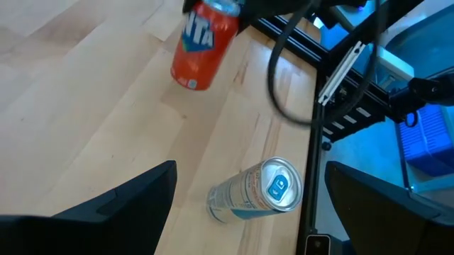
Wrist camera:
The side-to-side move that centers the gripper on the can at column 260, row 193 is 18 millimeters to the right.
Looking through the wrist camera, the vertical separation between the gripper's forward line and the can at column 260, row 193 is 70 millimeters down.
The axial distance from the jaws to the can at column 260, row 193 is 79 millimeters.
